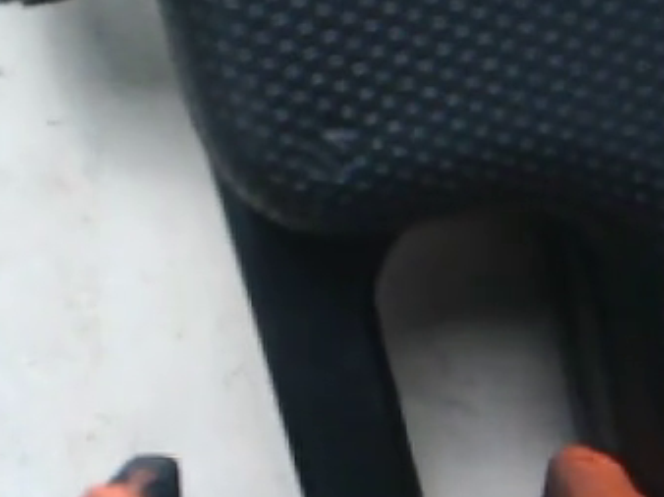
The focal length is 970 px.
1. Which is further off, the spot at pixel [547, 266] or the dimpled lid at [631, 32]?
spot at pixel [547, 266]
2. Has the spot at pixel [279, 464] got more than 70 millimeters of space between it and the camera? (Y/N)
Y.
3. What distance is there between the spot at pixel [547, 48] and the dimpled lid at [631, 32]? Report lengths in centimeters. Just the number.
0.8
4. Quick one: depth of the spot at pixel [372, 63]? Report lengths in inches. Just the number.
3.5
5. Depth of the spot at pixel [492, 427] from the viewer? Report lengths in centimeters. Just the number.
14.6
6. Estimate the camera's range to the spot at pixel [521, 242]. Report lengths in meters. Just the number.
0.142
